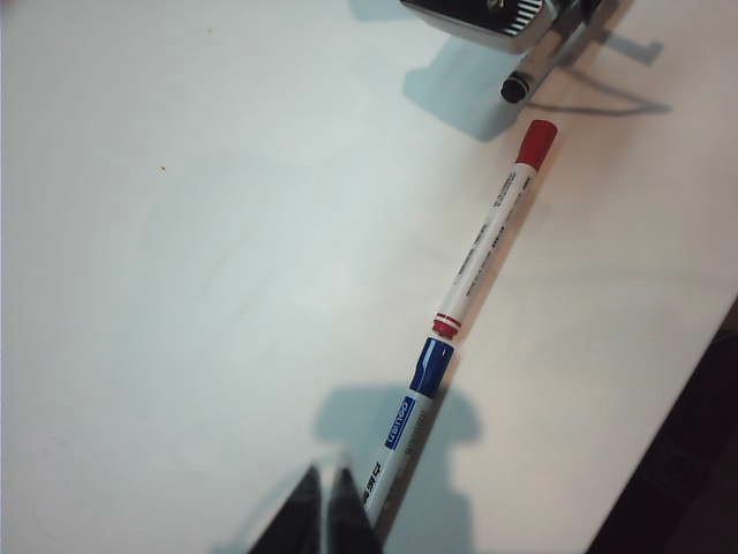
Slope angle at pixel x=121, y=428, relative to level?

0°

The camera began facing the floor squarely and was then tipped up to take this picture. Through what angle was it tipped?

21°

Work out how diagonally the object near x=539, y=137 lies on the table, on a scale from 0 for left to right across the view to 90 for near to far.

61°

